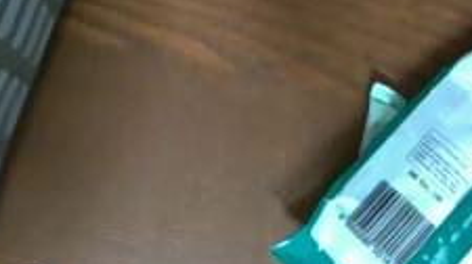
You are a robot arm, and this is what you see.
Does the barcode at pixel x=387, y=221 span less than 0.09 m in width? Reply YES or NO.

YES

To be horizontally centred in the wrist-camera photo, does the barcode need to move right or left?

Left

